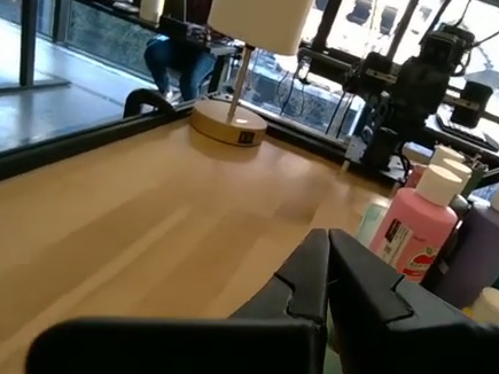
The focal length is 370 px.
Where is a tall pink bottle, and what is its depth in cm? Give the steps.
Location: (420, 220)
Endpoints: (392, 202), (447, 236)
Size in pixels = √((447 - 392)² + (236 - 202)²) = 65 px
True size ≈ 4.7 cm
Depth = focal length · true size / size in pixels = 370 · 4.7 / 65 = 26.8 cm
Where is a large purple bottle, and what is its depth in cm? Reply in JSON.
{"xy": [494, 232], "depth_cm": 30.7}
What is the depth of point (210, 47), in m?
1.905
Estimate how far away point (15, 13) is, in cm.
342.8
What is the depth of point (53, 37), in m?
3.621
